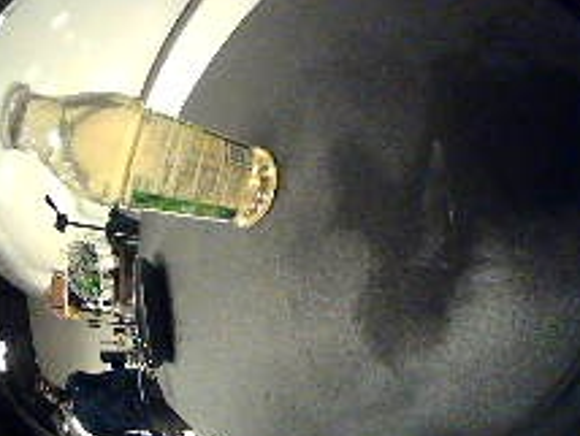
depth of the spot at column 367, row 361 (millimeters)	102
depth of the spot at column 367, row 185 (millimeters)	115
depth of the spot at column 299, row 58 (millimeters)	177
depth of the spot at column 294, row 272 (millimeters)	149
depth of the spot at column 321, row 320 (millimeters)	128
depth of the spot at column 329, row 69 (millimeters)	146
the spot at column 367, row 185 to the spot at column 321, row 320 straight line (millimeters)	91
